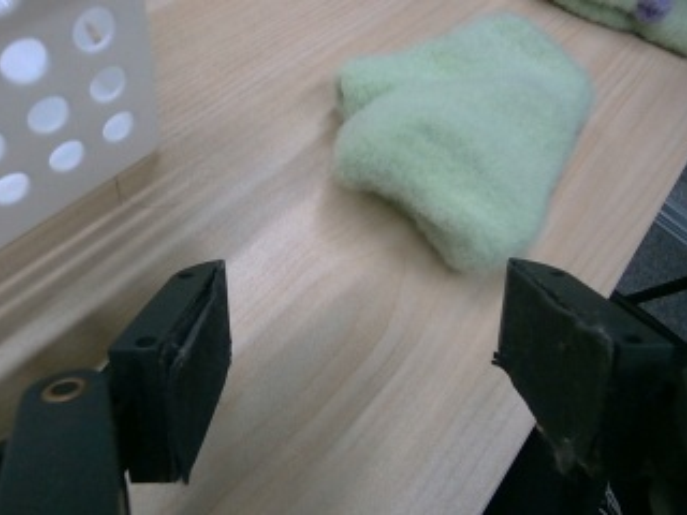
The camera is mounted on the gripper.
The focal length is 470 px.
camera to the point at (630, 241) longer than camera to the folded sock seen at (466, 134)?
Yes
